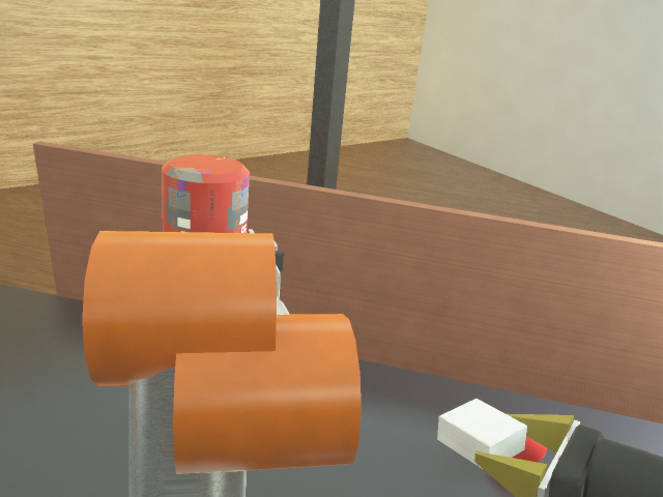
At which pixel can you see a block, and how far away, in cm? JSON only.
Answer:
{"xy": [481, 431], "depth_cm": 54.2}

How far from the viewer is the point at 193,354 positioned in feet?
0.91

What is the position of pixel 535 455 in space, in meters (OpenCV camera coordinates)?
(0.269, 0.273, 0.715)

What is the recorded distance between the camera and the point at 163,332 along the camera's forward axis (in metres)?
0.27

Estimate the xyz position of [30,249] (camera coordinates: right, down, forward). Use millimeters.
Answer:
(-1317, 2, 2366)

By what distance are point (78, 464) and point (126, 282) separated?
1.744ft

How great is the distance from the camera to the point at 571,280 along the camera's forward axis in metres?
0.94

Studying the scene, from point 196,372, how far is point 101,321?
0.05 meters

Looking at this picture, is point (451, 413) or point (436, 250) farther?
point (436, 250)

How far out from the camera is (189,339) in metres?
0.28

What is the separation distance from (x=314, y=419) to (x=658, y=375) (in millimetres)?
936

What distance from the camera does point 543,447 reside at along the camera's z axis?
72.0 centimetres

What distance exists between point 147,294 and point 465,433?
388mm

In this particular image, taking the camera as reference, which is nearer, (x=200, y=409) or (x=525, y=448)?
(x=200, y=409)

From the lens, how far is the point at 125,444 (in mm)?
717

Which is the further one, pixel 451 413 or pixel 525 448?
pixel 525 448

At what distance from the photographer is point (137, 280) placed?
27.2 cm

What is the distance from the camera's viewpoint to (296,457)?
0.940 ft
